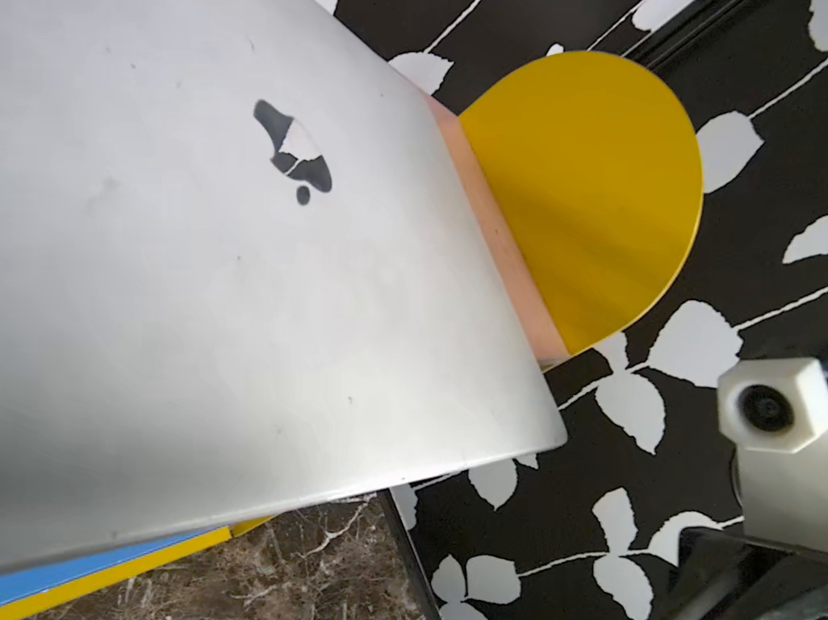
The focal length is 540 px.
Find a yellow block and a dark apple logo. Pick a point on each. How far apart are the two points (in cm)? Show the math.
Yellow block: at (579, 132), depth ≈ 37.2 cm
Dark apple logo: at (299, 162), depth ≈ 17.2 cm
Gap across the image ≈ 17.7 cm
Depth gap = 37.2 - 17.2 = 20.0 cm
Distance = √(gap across the image² + depth gap²) = √(17.7² + 20.0²) = 26.7 cm
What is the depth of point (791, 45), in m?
0.606
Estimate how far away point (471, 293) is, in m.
0.251
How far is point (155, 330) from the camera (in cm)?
10.3
